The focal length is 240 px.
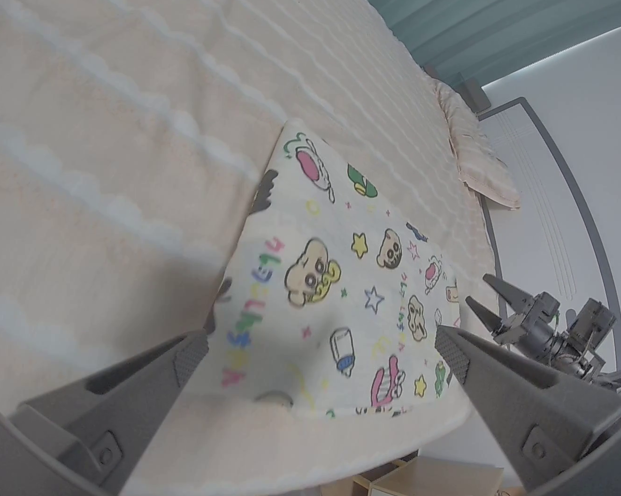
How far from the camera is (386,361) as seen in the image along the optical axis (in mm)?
199

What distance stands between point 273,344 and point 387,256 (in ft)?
0.470

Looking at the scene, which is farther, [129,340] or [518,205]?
[518,205]

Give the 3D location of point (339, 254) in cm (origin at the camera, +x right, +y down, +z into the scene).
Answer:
(2.2, 0.5, 18.2)

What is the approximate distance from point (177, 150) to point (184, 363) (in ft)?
0.436

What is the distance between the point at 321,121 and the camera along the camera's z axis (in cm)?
26.1

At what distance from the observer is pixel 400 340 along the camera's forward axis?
8.64 inches

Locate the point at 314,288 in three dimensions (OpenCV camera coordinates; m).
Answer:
(0.003, 0.027, 0.159)

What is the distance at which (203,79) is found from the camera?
16.3cm

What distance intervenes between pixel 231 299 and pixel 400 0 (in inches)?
63.97

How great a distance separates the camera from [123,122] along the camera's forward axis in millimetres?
120

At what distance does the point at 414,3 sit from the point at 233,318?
165.2 centimetres

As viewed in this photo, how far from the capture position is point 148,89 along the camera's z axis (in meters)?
0.131

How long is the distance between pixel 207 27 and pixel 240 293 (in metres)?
0.250

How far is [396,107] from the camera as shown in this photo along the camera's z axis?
473mm

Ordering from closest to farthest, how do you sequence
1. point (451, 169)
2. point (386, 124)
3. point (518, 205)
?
point (386, 124)
point (451, 169)
point (518, 205)

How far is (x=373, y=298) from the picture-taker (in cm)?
20.3

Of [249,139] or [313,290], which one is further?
[249,139]

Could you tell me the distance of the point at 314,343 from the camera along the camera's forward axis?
0.152m

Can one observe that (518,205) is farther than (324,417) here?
Yes

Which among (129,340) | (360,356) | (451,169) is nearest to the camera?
(129,340)

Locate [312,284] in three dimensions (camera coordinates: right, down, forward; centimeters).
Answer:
(0.1, 2.4, 15.8)

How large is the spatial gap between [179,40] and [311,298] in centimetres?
23.9
